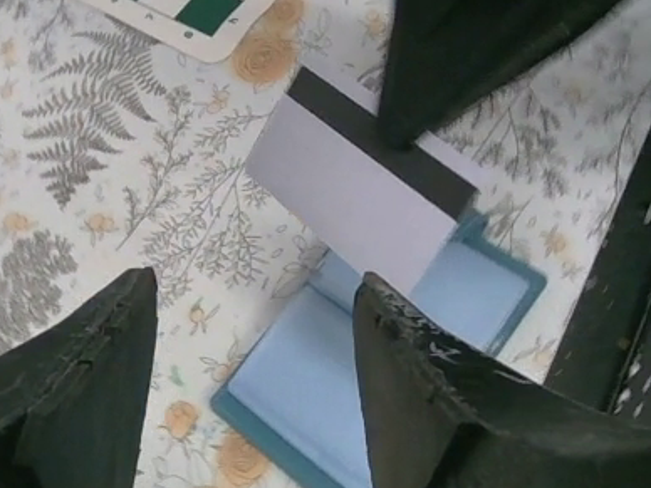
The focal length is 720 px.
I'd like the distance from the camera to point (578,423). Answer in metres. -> 0.078
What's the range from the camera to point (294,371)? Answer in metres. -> 0.374
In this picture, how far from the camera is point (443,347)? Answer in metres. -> 0.104
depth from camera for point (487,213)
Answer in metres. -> 0.408
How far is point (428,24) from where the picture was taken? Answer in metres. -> 0.228
